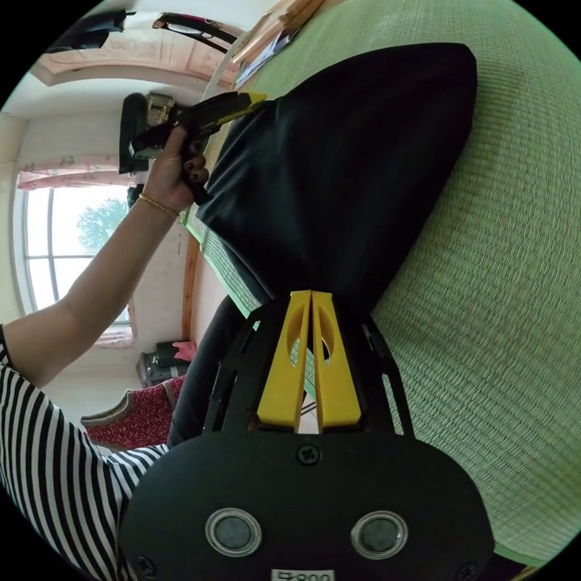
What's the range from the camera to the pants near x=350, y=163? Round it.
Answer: 19 cm
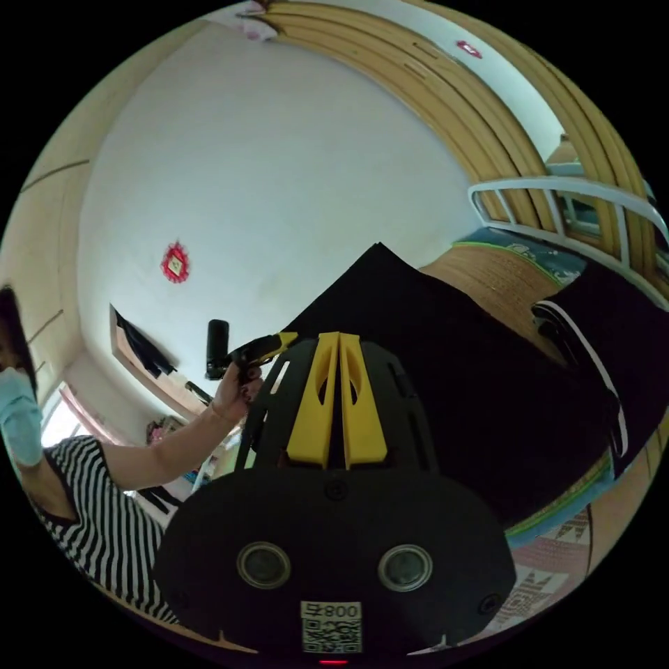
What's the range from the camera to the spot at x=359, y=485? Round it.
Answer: 5 cm
